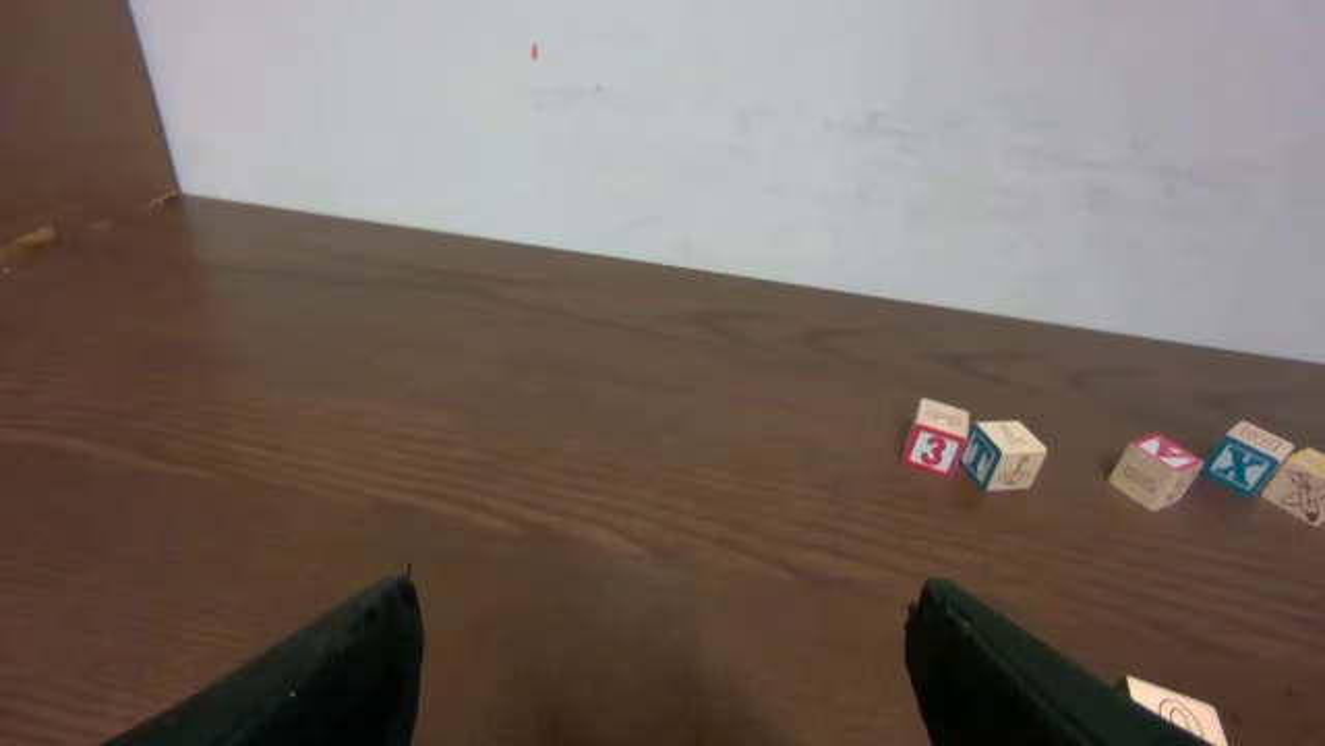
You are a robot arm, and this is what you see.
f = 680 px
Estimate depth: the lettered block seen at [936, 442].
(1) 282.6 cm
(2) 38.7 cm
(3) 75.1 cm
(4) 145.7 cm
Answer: 2
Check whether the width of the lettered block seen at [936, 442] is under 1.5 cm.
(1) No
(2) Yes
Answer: 1
